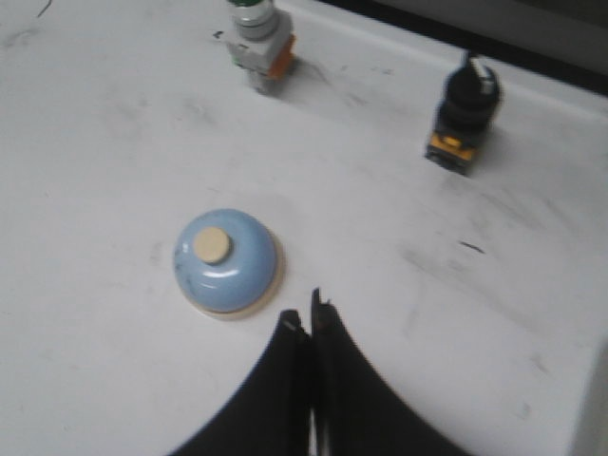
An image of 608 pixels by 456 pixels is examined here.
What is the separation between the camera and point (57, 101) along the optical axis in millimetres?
345

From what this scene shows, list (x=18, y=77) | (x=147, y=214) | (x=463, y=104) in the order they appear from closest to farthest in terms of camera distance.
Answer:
(x=463, y=104) → (x=147, y=214) → (x=18, y=77)

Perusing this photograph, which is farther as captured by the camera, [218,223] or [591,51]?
[591,51]

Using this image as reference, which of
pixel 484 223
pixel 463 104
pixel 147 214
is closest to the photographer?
pixel 463 104

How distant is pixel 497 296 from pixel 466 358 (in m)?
0.039

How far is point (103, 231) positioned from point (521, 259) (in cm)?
25.5

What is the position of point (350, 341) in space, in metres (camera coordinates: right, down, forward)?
(0.010, 0.025, 0.093)

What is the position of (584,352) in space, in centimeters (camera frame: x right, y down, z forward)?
(14.8, 7.1, 24.6)

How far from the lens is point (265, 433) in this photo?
0.212ft

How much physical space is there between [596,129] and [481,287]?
0.421 ft

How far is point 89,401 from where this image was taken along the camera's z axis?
263 mm

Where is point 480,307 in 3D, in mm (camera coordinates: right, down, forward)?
(100, 50, 262)

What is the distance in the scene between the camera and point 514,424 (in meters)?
0.237

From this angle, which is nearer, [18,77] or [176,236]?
[176,236]

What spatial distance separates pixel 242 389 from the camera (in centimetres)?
7.7

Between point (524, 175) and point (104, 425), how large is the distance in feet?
0.925

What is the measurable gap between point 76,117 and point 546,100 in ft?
1.054

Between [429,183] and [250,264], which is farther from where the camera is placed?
[429,183]

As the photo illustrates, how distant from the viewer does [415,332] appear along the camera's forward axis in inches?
10.25

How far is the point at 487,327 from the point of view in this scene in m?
0.257

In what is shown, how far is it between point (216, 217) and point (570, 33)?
23.7cm

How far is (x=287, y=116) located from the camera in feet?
1.052

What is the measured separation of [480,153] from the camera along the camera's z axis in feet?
0.971
